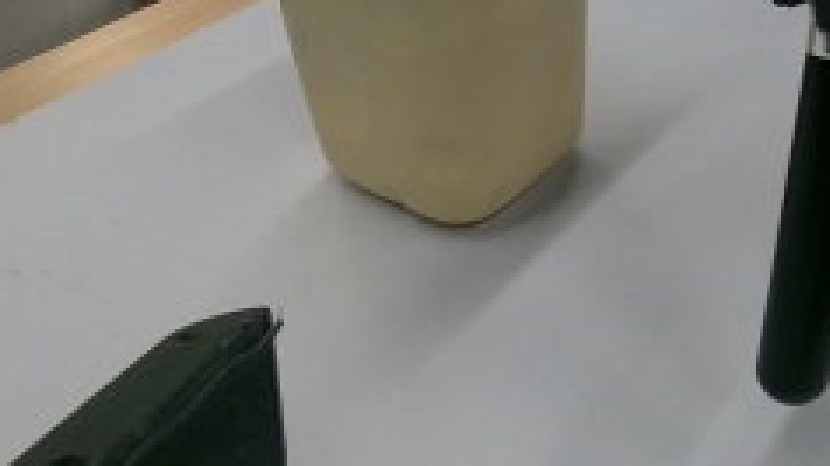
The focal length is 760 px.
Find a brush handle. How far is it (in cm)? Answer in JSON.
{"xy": [828, 208], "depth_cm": 14.6}
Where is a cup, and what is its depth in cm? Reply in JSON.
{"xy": [429, 36], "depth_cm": 21.2}
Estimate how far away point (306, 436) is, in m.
0.211
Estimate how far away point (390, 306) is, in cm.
24.5
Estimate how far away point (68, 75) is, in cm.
39.4
